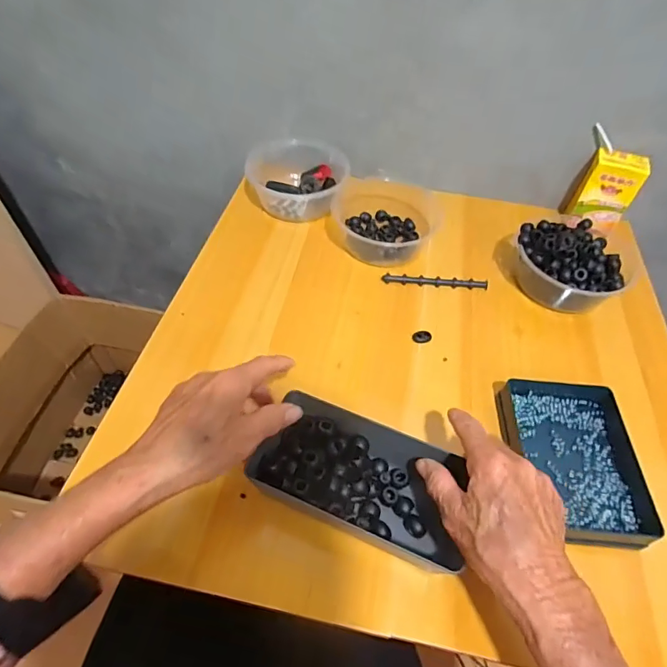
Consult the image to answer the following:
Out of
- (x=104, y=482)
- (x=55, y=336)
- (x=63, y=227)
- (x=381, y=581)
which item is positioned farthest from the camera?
(x=63, y=227)

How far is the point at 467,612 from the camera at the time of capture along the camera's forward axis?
0.347 meters

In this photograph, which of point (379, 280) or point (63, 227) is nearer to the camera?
point (379, 280)

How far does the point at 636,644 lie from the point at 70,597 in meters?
0.418

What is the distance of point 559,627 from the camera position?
0.845 ft

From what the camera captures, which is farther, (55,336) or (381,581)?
(55,336)

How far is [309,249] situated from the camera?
1.982 ft

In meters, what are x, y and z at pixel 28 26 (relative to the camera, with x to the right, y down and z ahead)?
(-0.455, -0.457, 0.665)

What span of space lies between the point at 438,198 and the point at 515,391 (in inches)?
13.51

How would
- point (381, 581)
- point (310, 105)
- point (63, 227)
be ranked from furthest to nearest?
point (63, 227)
point (310, 105)
point (381, 581)

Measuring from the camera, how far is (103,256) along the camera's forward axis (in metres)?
1.012

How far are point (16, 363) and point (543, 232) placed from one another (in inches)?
33.16

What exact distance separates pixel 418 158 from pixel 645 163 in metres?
0.296

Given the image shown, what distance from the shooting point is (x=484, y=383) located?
482 mm

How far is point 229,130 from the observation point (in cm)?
71.9

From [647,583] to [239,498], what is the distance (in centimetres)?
34.8

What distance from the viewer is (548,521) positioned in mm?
299

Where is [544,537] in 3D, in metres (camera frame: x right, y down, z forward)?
(0.136, 0.131, 0.288)

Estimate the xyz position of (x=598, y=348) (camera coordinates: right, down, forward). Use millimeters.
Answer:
(311, 17, 525)

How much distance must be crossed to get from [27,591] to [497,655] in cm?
31.8

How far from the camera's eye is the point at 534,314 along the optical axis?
1.810 ft

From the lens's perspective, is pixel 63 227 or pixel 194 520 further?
pixel 63 227

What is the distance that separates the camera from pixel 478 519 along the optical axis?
0.988ft
